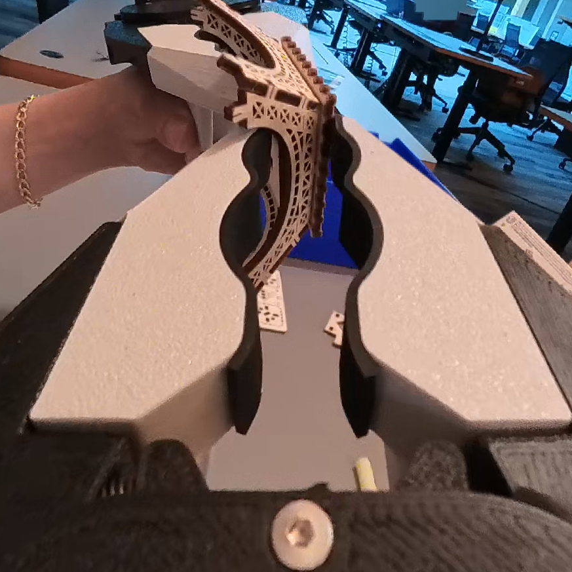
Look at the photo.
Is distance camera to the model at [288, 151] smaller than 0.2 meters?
yes
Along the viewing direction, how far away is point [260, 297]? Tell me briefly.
The z-distance from the camera to point [260, 297] is 0.501 meters.
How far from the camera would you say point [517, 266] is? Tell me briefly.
From where the picture was taken, point [517, 266] is about 0.086 meters away.
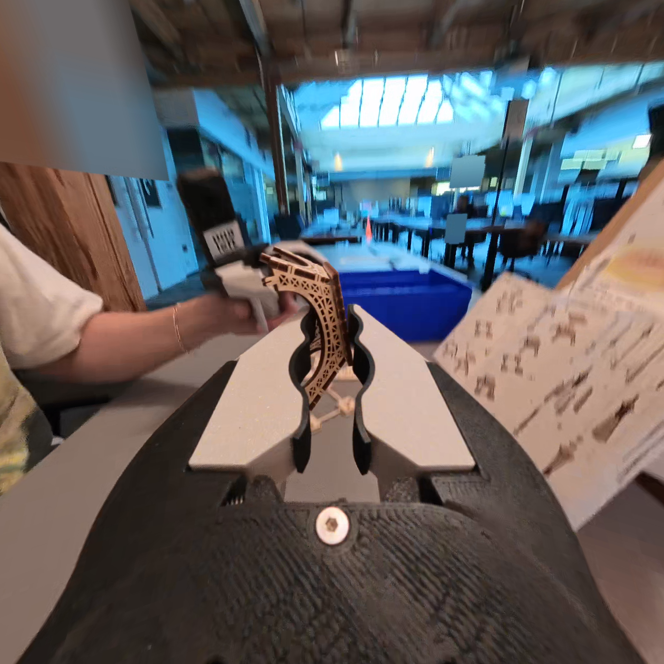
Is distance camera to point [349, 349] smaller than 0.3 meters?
yes
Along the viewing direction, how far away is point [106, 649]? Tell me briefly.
The z-distance from the camera to point [106, 649] is 0.037 meters.
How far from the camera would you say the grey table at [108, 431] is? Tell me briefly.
From where the picture was taken, the grey table at [108, 431] is about 0.335 meters away.
